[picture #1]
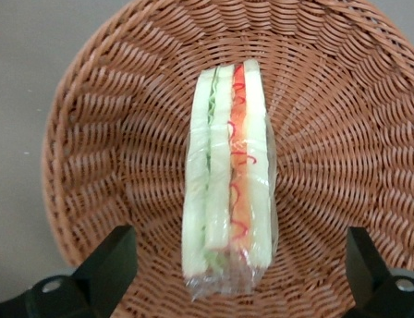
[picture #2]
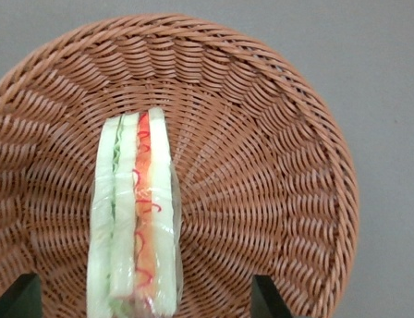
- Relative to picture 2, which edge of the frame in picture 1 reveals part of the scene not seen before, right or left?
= left
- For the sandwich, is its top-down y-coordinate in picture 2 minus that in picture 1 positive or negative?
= positive
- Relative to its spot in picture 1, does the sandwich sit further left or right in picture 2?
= left
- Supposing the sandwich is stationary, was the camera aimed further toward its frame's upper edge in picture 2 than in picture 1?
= yes
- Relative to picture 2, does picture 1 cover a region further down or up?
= down
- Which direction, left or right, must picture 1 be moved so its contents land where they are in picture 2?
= left
